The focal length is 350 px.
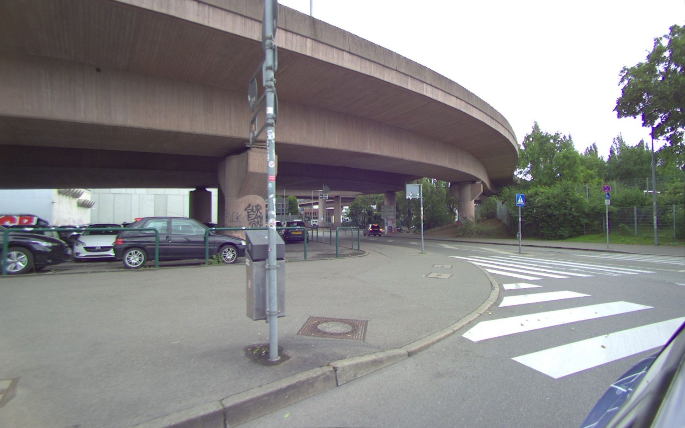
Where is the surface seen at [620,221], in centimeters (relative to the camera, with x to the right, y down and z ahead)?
(2252, 88, 2821)

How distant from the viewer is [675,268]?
1118cm

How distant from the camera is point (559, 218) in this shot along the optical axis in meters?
29.4

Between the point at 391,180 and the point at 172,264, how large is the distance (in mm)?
38727

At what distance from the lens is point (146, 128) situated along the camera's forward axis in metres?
13.4

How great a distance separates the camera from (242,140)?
16.1 meters

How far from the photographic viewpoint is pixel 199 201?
3234cm

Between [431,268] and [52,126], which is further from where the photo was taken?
[52,126]

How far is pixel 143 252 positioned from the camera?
9.39 meters

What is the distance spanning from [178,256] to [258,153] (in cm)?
739

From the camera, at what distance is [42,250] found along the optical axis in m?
8.35

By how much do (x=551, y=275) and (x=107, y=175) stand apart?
87.3 feet

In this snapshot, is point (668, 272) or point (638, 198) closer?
point (668, 272)

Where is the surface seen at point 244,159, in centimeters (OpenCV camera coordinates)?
(-424, -220, 1613)

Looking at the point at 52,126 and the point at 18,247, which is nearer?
the point at 18,247

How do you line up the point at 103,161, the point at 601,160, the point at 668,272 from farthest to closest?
1. the point at 601,160
2. the point at 103,161
3. the point at 668,272

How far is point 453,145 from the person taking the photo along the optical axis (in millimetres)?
30476

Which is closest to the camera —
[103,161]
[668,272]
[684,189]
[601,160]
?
[668,272]

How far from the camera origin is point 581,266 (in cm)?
1121

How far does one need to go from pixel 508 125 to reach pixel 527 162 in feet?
125

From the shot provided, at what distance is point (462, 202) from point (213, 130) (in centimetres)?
3505

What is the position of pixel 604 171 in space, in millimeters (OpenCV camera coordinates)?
(53215, -7384, 70603)

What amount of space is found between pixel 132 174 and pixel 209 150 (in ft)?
35.5
